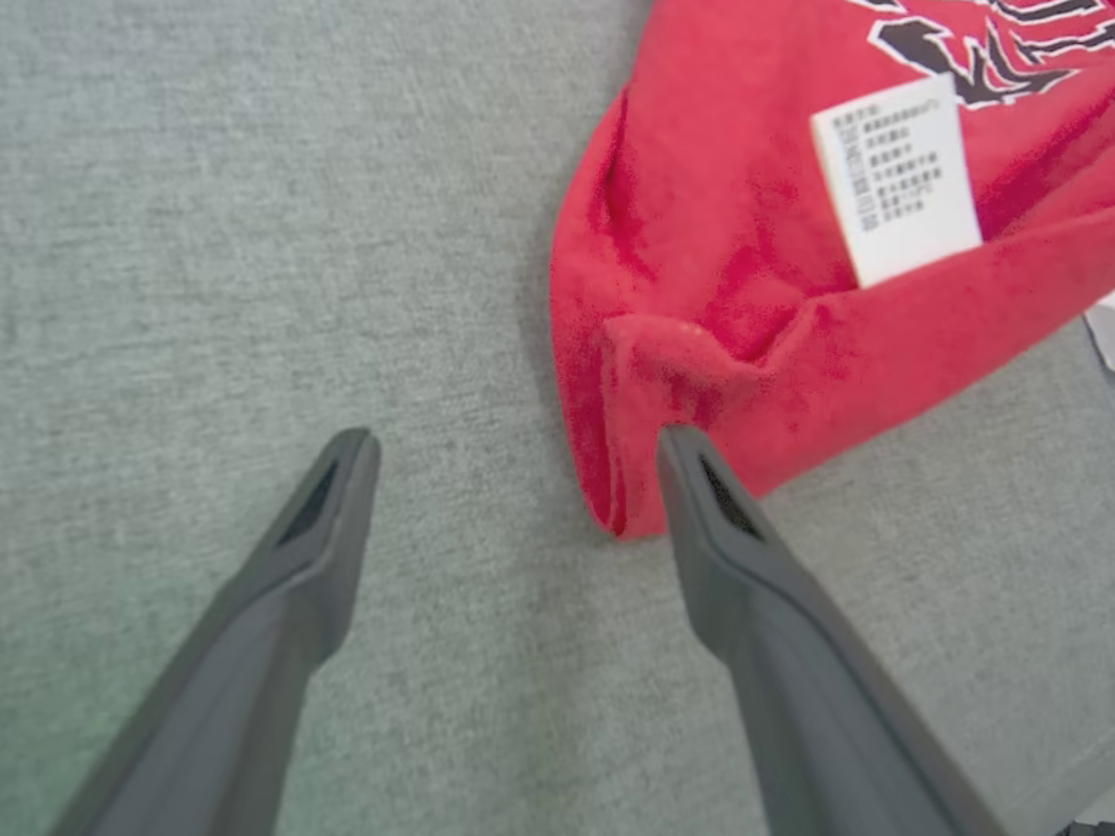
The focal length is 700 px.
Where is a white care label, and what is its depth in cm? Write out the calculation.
Pixel: (895, 179)
Edge pixels: (877, 93), (930, 261)
Apparent span = sqrt((930 - 877)^2 + (261 - 93)^2) = 176 px
True span ≈ 3.1 cm
Distance from the camera = focal length * true span / apparent span = 700 * 3.1 / 176 = 12.3 cm
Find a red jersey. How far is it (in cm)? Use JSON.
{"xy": [729, 277], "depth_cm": 13.2}
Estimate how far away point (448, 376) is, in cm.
12.1
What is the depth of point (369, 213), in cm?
13.0
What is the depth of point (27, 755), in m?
0.084
